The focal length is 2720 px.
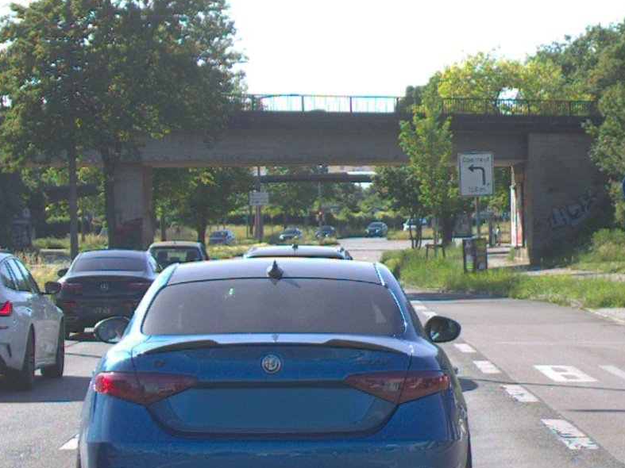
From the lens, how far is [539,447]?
65.5 ft

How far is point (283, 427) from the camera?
38.6ft

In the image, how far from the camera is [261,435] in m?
11.8

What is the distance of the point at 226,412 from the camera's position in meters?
11.5

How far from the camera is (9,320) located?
2643 cm

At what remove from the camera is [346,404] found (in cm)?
1179

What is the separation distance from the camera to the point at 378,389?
464 inches

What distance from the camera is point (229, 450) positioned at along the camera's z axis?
11.8m

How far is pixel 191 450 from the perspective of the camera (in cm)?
1182
